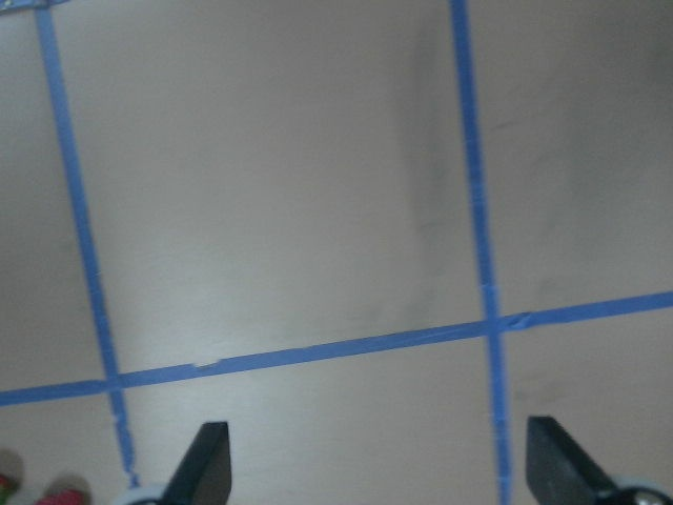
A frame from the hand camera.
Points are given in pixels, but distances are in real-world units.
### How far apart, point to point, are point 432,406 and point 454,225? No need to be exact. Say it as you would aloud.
One hundred fifteen millimetres.

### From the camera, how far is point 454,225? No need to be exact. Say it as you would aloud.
Two hundred ninety-three millimetres.

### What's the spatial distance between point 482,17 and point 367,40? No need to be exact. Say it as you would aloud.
Sixty-six millimetres.

